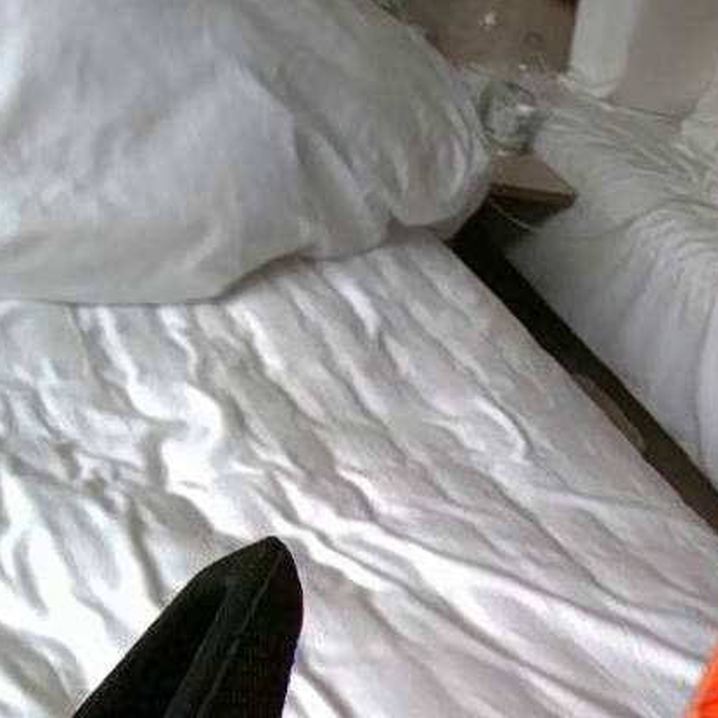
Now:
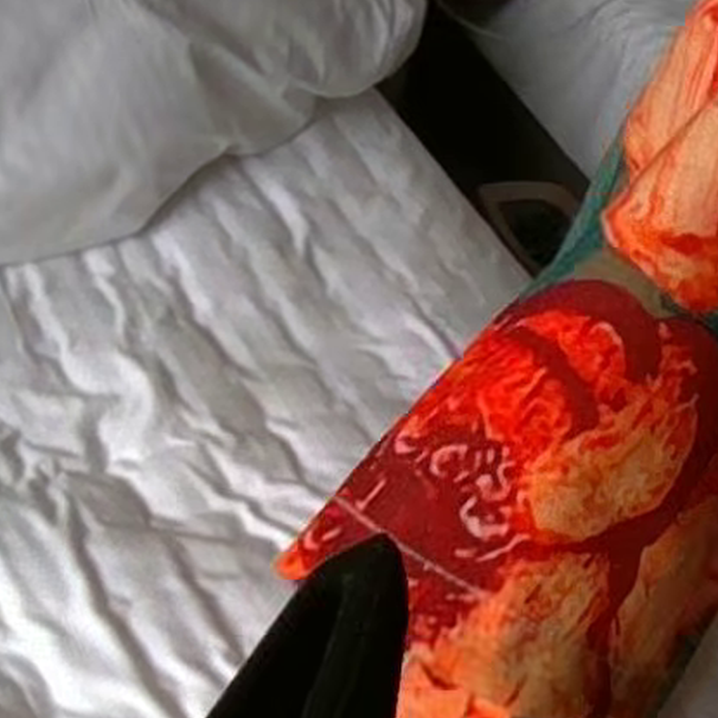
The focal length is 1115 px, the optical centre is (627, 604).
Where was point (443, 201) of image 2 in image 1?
[508, 322]
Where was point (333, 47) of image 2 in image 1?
[416, 168]
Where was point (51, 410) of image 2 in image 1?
[113, 427]
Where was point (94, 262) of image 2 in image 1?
[168, 316]
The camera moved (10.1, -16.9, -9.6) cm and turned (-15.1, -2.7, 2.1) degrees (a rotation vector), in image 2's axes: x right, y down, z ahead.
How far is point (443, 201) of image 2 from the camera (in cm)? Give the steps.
In image 1: (508, 322)
Lens distortion: small
Without the rotation = (508, 322) rotated by (15.1, 2.7, -2.1) degrees = (534, -15)
Parallax in y = -15 - 201 = -216 px
Pixels from centre = -15 - 604 = -619 px
Depth = (focal length · move down - pixels from centre · move ahead) / parallax = (1115 · (-16.9) - (-619) · (-9.6)) / (-216) = (-18843.5 - 5942.4) / (-216) = -24785.9 / (-216) = 114.7 cm
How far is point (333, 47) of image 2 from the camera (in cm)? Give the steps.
In image 1: (416, 168)
Lens distortion: small
Without the rotation = (416, 168) rotated by (15.1, 2.7, -2.1) degrees = (418, -205)
Parallax in y = -205 - 47 = -252 px
Pixels from centre = -205 - 604 = -809 px
Depth = (focal length · move down - pixels from centre · move ahead) / parallax = (1115 · (-16.9) - (-809) · (-9.6)) / (-252) = (-18843.5 - 7766.4) / (-252) = -26609.9 / (-252) = 105.6 cm
